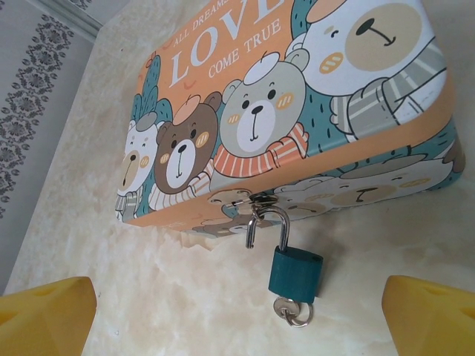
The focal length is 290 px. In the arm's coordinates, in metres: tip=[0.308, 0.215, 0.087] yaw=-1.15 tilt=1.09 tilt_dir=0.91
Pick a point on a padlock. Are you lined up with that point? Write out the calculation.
Padlock: pixel (295, 272)
Where the gripper would land if it went straight down: (342, 301)
Offset right in the picture ≈ -0.014 m
Offset up in the picture ≈ 0.013 m
Picture right, in the arm's axes = (cos(yaw), sin(yaw)) = (cos(-1.15), sin(-1.15)) = (0.408, -0.913)
Picture up, in the arm's axes = (-sin(yaw), cos(yaw)) = (0.913, 0.408)
Move = offset right × picture right + offset up × picture up = -0.014 × (0.408, -0.913) + 0.013 × (0.913, 0.408) = (0.006, 0.018) m
Target = tip + move = (0.308, 0.215) + (0.006, 0.018) = (0.314, 0.233) m
Distance to move = √(0.006² + 0.018²) = 0.019 m
Lined up (within 0.02 m)? 0.019 < 0.02, so yes
